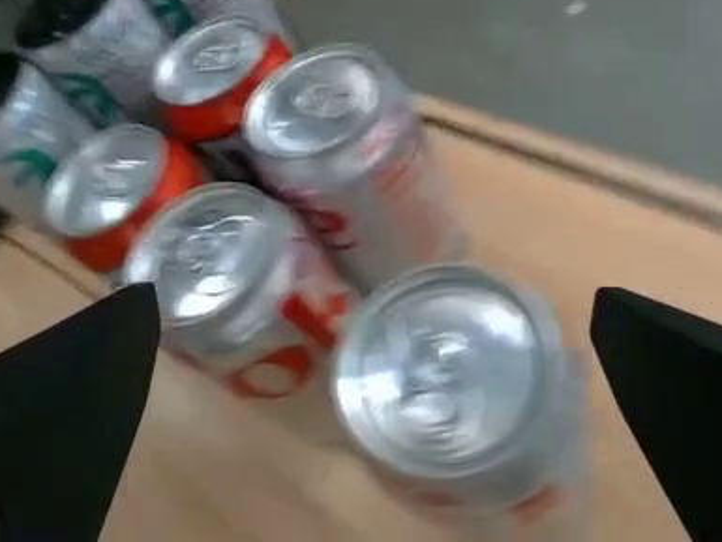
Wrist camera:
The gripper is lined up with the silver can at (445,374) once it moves 0.017 m right and 0.036 m down.
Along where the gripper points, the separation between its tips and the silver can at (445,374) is 0.030 m.
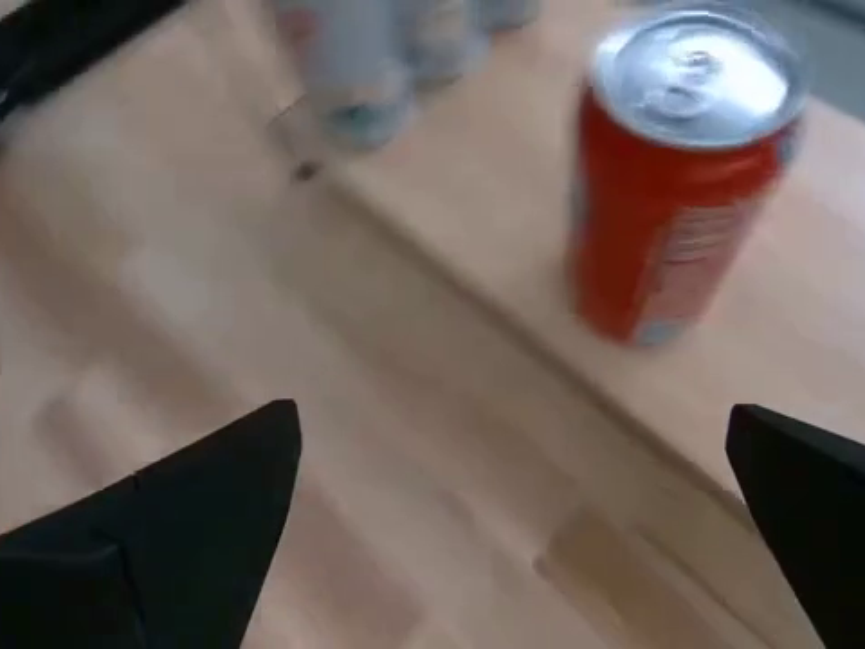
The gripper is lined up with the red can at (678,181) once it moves 0.045 m right and 0.036 m up.
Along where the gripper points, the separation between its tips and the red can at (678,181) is 0.067 m.
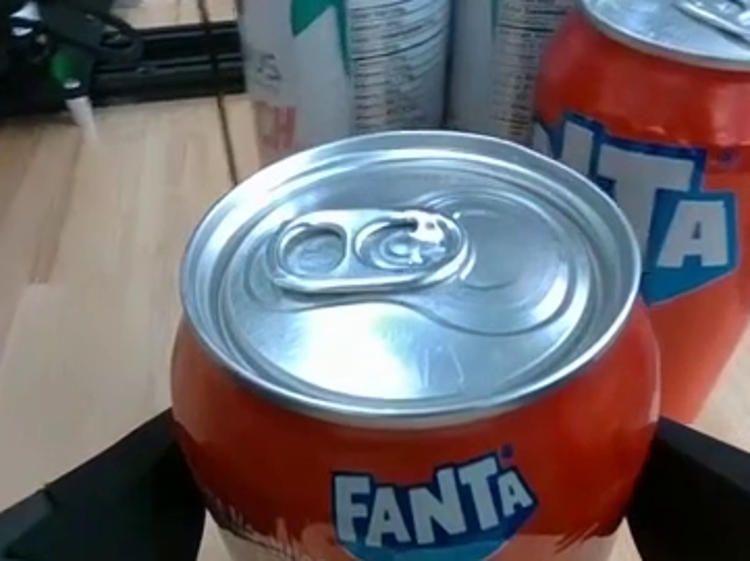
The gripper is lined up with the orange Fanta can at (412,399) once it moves 0.006 m left and 0.024 m up.
